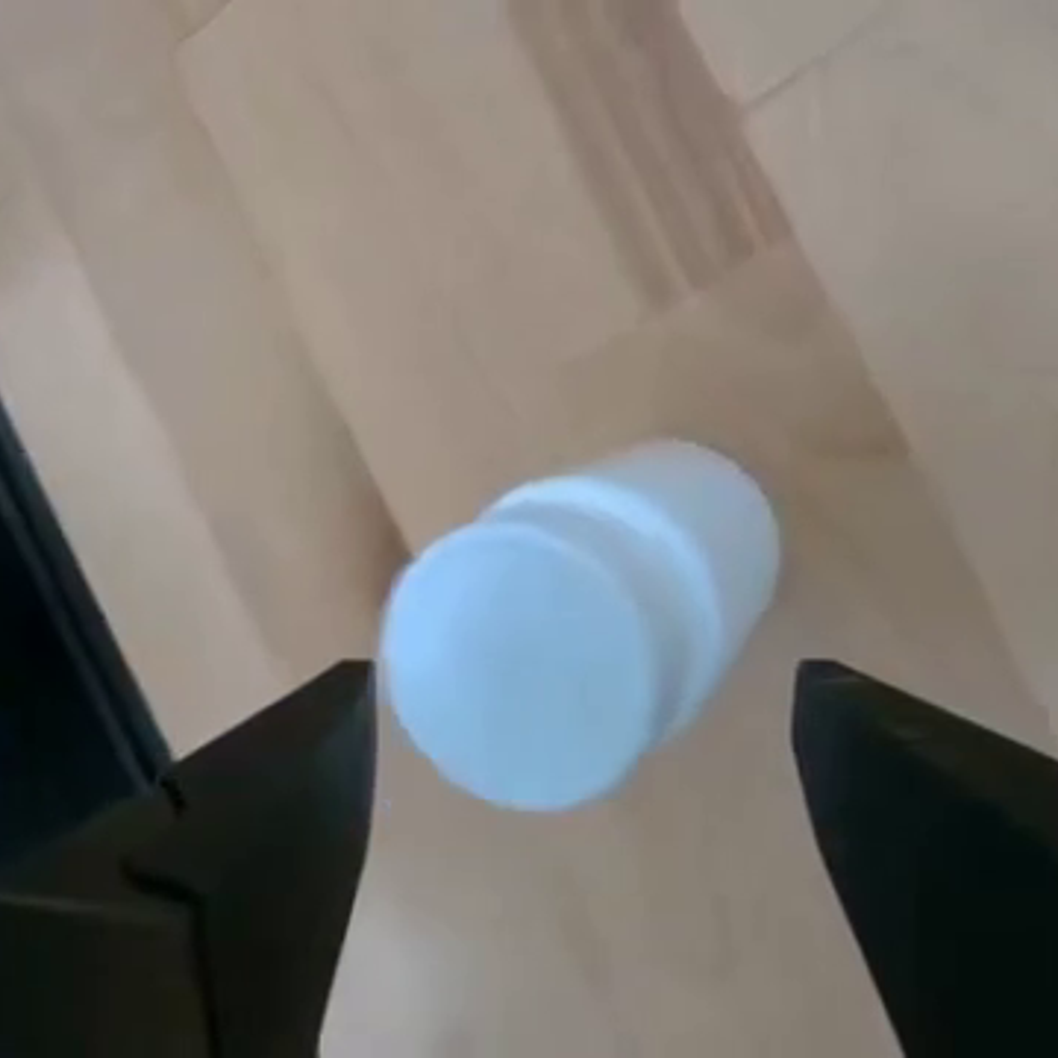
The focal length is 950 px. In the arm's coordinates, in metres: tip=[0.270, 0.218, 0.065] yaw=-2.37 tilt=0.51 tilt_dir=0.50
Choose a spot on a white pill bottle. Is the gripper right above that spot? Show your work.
White pill bottle: at (574, 621)
Where the gripper would land: (581, 695)
Offset right in the image ≈ 0.001 m
Offset up in the image ≈ 0.009 m
Image right, in the arm's axes = (cos(yaw), sin(yaw)) = (cos(-2.37), sin(-2.37)) = (-0.717, -0.697)
Image up, in the arm's axes = (-sin(yaw), cos(yaw)) = (0.697, -0.717)
Move = offset right × image right + offset up × image up = 0.001 × (-0.717, -0.697) + 0.009 × (0.697, -0.717) = (0.006, -0.007) m
Target = tip + move = (0.270, 0.218) + (0.006, -0.007) = (0.276, 0.211) m
Distance to move = √(0.006² + (-0.007)²) = 0.009 m
Lined up (within 0.02 m)? 0.009 < 0.02, so yes
